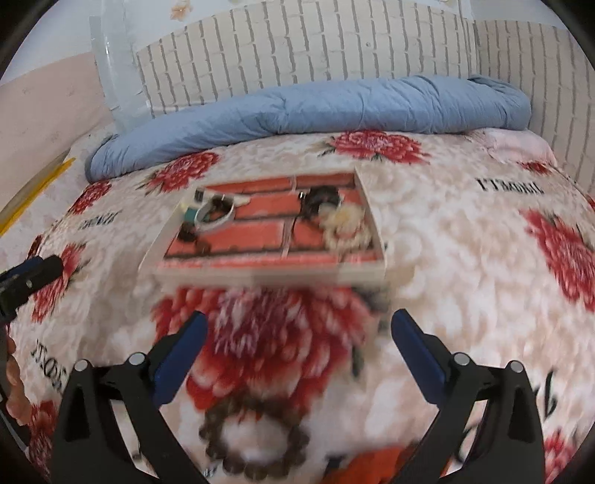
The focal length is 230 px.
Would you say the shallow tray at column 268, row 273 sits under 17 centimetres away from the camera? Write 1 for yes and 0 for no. 0
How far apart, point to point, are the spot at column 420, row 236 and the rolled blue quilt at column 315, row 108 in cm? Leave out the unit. 54.2
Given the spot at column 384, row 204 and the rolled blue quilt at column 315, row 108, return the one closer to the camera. spot at column 384, row 204
